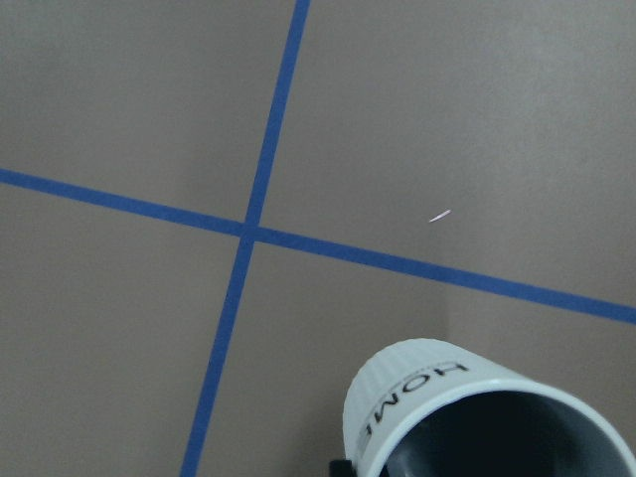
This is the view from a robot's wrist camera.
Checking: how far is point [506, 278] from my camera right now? It's roughly 28.3 cm from the lens.
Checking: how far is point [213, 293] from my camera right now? It's roughly 29.8 cm from the lens.
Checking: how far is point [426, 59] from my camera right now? It's roughly 30.7 cm from the lens.
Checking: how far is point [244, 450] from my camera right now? It's roughly 28.3 cm from the lens.
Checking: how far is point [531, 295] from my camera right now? It's roughly 28.0 cm from the lens.
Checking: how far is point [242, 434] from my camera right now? It's roughly 28.4 cm from the lens.
